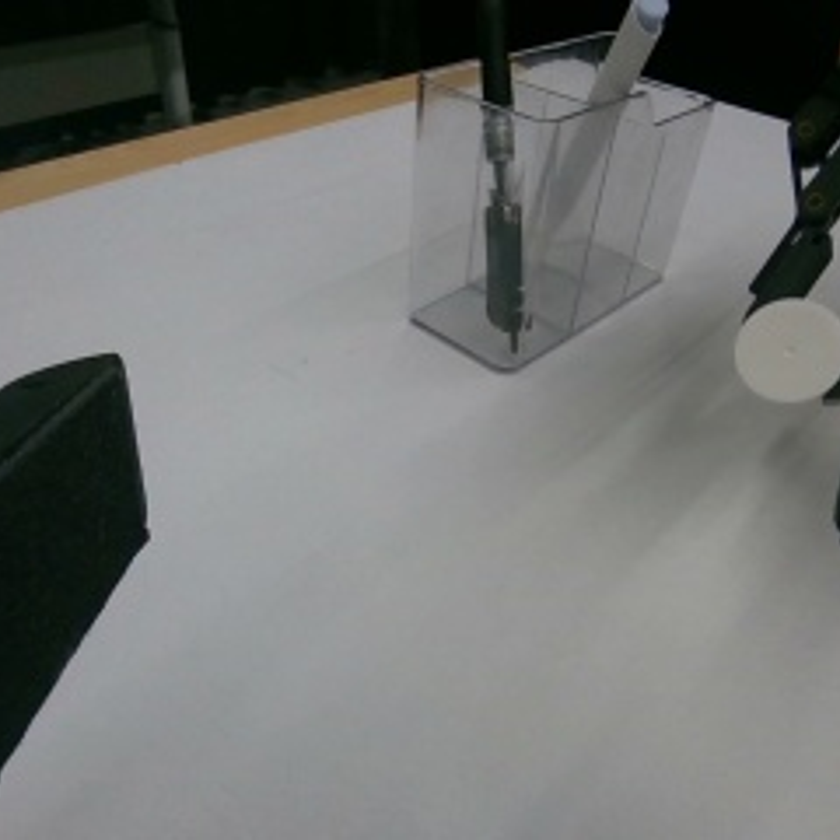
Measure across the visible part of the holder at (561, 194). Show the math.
Actual span ≈ 13.3 cm
Opposite edges: (410, 244), (700, 141)
Apparent span = √((700 - 410)² + (244 - 141)²) = 308 px
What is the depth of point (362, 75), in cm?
269.0
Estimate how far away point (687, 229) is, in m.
0.425
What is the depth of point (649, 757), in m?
0.187
